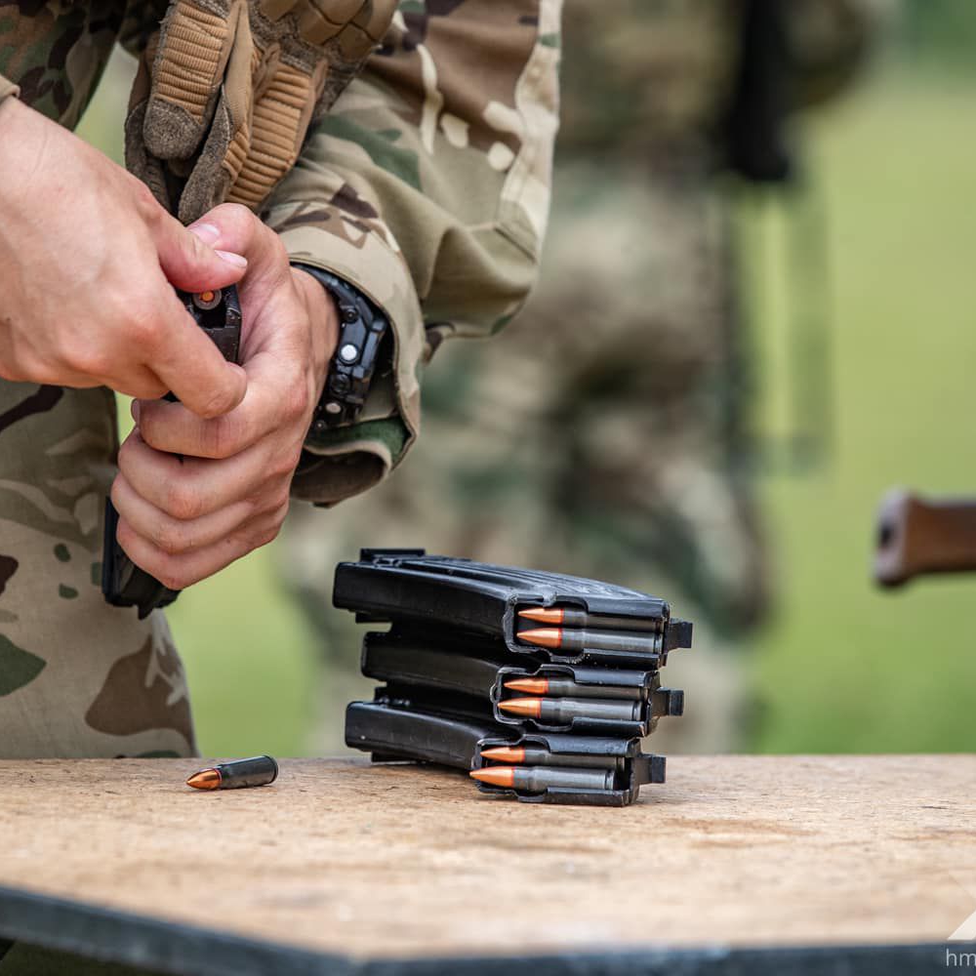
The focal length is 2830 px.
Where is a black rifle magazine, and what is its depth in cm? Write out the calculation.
Pixel: (498, 604)
Edges: (334, 575), (691, 636)
Size in pixels = √((691 - 334)² + (636 - 575)²) = 362 px
True size ≈ 13.1 cm
Distance from the camera = focal length × true size / size in pixels = 2830 × 13.1 / 362 = 102.4 cm
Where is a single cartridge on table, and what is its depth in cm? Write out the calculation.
Pixel: (235, 774)
Edges: (185, 783), (275, 767)
Size in pixels = √((275 - 185)² + (783 - 767)²) = 91 px
True size ≈ 3.2 cm
Distance from the camera = focal length × true size / size in pixels = 2830 × 3.2 / 91 = 99.5 cm
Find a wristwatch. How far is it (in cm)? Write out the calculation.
Pixel: (348, 351)
Edges: (345, 427), (351, 286)
Size in pixels = √((351 - 345)² + (427 - 286)²) = 141 px
True size ≈ 5.4 cm
Distance from the camera = focal length × true size / size in pixels = 2830 × 5.4 / 141 = 108.4 cm
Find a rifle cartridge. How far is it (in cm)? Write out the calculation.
Pixel: (543, 779)
Edges: (469, 776), (612, 780)
Size in pixels = √((612 - 469)² + (780 - 776)²) = 143 px
True size ≈ 4.9 cm
Distance from the camera = focal length × true size / size in pixels = 2830 × 4.9 / 143 = 97.0 cm
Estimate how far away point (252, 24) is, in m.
1.082
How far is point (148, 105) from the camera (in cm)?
107.9
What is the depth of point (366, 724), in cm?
107.8
